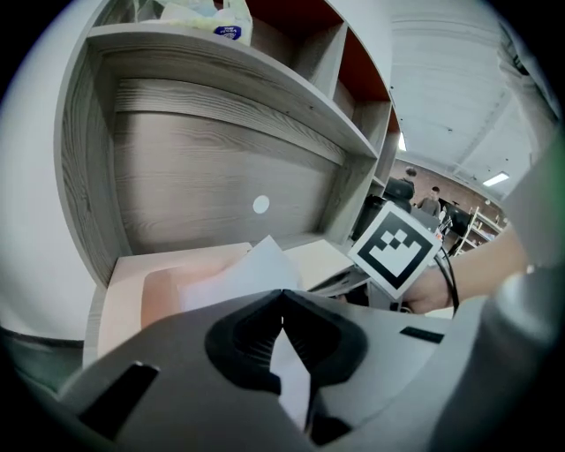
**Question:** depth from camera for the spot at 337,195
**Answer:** 47.6 centimeters

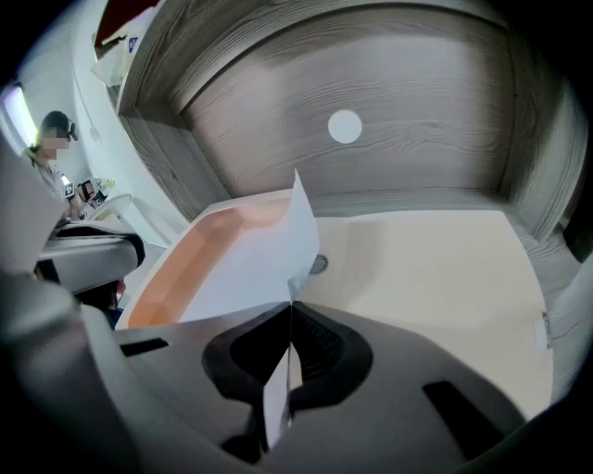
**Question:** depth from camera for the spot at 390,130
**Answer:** 14.8 centimeters

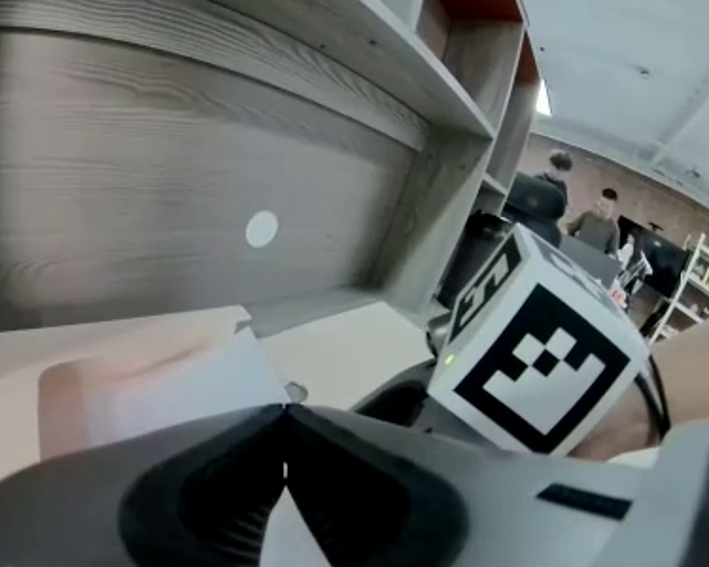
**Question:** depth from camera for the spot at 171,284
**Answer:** 27.2 centimeters

